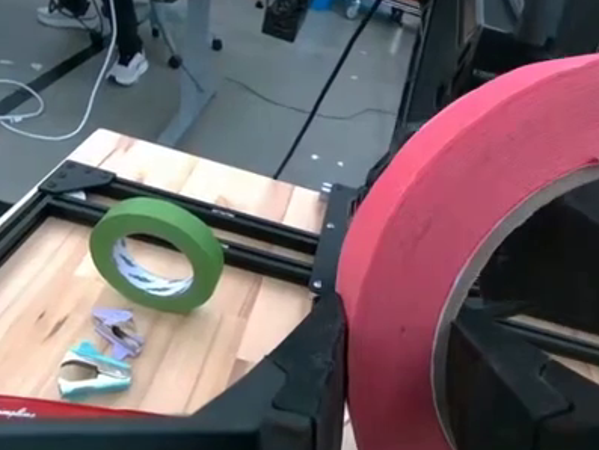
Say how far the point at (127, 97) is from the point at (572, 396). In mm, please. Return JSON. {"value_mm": 2568}
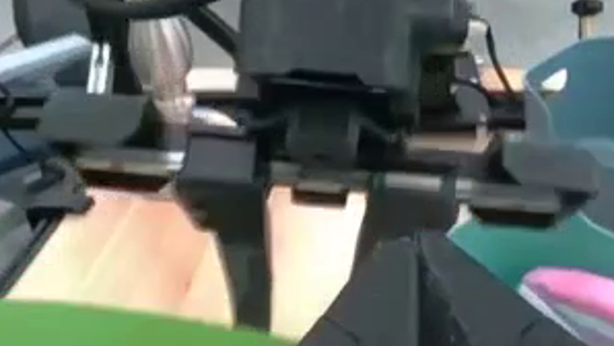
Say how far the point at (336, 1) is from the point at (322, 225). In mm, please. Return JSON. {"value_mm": 455}
